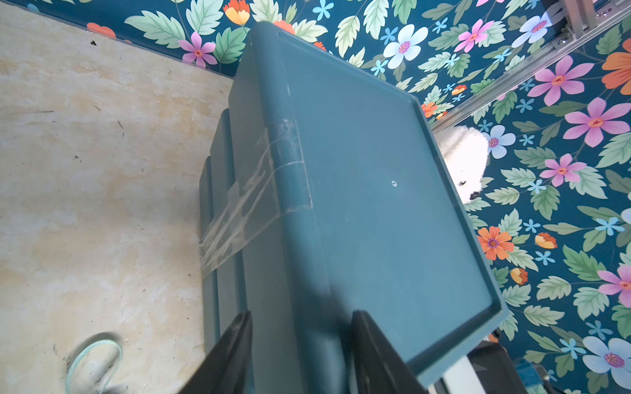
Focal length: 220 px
Input: How far does the camera sit from the spot at pixel (162,344)? Use cm.
Output: 23.0 centimeters
Input: Is it more than 30 centimeters from the camera to the spot at pixel (441,60)?
Output: yes
Input: What depth does the camera see the spot at pixel (248,355) at? Use cm.
Output: 8.9 centimeters
Input: what is the distance from camera to the spot at pixel (184,286) minus the distance to the spot at pixel (442,308)
Use cm.
Output: 11.5 centimeters
Input: What's the z-distance of the spot at pixel (432,339) from the camera? Use cm.
Output: 12.9 centimeters
Input: what is distance of the spot at pixel (251,118) to the camera
Use cm.
Output: 13.6 centimeters
Input: The spot at pixel (441,60) and the spot at pixel (251,118): distance? Use cm.
Output: 58.1 centimeters
Input: How long would a straight line from the spot at pixel (442,308) to the spot at pixel (432,339) be? Use cm.
Output: 2.3 centimeters
